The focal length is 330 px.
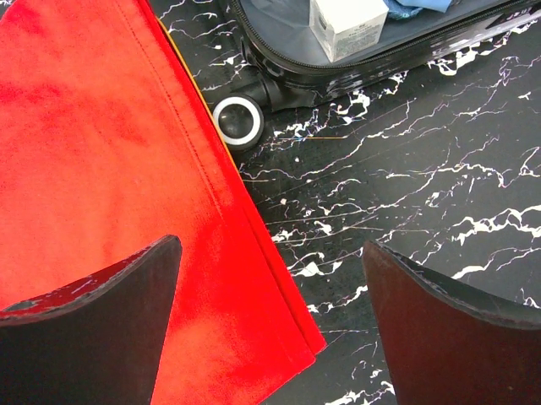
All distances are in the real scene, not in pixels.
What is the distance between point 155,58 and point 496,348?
0.222m

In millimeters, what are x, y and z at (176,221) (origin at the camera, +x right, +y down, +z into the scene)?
(-59, 9, 200)

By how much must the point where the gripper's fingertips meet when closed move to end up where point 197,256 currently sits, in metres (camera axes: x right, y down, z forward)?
(-0.044, 0.011, 0.049)

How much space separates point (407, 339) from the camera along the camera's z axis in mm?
101

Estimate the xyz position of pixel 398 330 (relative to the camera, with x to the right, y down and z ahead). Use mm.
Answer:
(41, 41, 108)

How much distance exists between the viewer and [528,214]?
1.241ft

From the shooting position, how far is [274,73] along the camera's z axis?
0.286 metres

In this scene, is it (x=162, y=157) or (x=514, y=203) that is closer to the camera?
(x=162, y=157)

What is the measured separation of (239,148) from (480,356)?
280 mm

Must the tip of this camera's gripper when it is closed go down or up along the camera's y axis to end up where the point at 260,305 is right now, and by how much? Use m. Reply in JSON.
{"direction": "down", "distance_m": 0.038}

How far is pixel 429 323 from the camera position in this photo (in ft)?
0.284

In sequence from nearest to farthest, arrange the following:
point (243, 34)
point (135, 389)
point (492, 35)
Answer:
point (135, 389), point (243, 34), point (492, 35)

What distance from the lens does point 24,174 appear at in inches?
8.23

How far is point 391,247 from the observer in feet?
1.207

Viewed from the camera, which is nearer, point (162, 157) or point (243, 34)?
point (162, 157)

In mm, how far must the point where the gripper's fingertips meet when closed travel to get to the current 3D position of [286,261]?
217

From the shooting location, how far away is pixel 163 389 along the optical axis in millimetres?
194

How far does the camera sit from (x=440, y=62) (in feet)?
1.258

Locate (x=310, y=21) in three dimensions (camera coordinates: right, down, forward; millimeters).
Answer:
(40, -203, 361)

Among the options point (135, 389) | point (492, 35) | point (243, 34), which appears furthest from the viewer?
point (492, 35)

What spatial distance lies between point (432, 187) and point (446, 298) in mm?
326

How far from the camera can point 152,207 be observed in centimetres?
20.2

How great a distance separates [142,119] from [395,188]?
0.276 meters

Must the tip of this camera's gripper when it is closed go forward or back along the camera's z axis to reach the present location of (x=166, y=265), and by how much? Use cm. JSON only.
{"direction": "back", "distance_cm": 1.9}

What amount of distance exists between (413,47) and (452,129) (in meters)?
0.149

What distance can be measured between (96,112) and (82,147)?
0.95 inches

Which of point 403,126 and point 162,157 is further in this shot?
point 403,126
